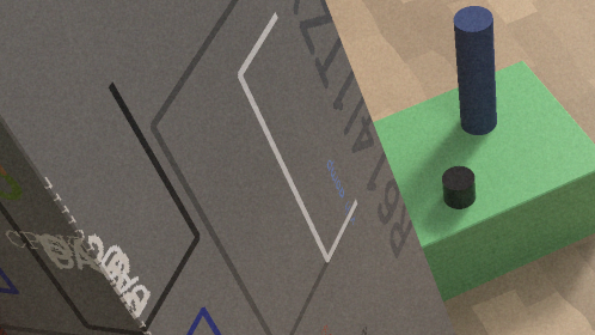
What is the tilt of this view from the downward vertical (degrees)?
44°
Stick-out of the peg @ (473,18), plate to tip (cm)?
5.0 centimetres
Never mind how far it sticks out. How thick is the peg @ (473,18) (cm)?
1.4 centimetres
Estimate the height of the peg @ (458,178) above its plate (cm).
1.0 centimetres
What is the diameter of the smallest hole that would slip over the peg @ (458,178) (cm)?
1.2 centimetres
